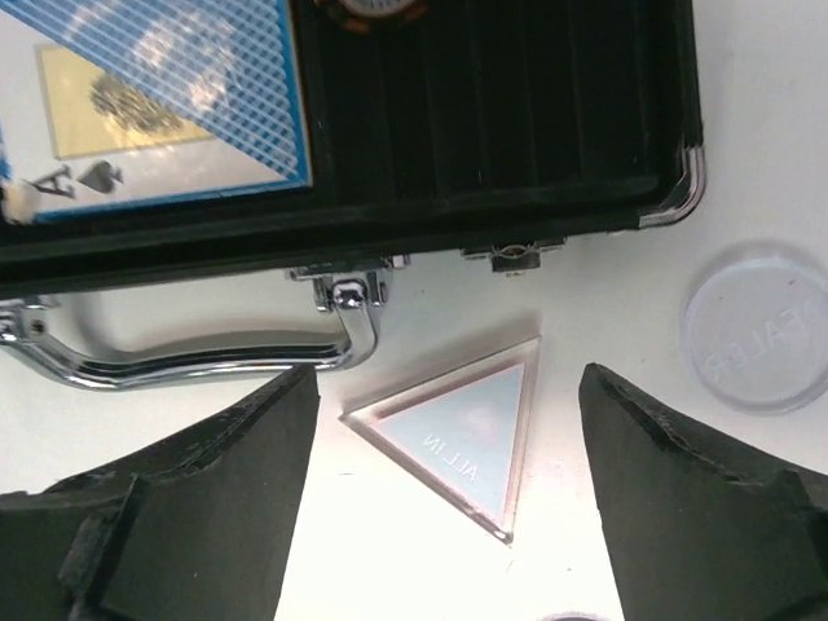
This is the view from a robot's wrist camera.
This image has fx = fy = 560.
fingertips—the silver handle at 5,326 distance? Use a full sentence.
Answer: Measured at the fingertips, my distance to the silver handle at 5,326 is 13.0 cm.
